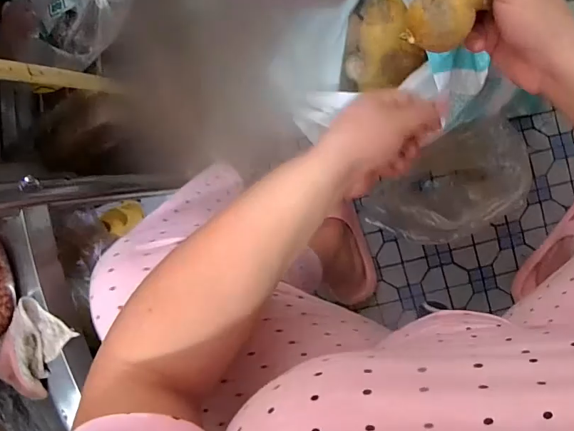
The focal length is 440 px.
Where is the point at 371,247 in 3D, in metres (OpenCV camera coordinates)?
(0.143, 0.053, 0.733)

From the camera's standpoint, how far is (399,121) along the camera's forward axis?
0.332 metres

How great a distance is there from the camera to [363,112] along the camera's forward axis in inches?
13.17

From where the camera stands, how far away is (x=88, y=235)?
681 millimetres

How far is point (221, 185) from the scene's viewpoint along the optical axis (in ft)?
1.642

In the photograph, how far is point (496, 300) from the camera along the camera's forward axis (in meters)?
0.667

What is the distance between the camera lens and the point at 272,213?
30.2 centimetres

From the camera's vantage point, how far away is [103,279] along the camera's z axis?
0.368 meters

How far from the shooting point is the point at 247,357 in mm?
363

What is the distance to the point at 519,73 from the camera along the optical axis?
25.4 centimetres
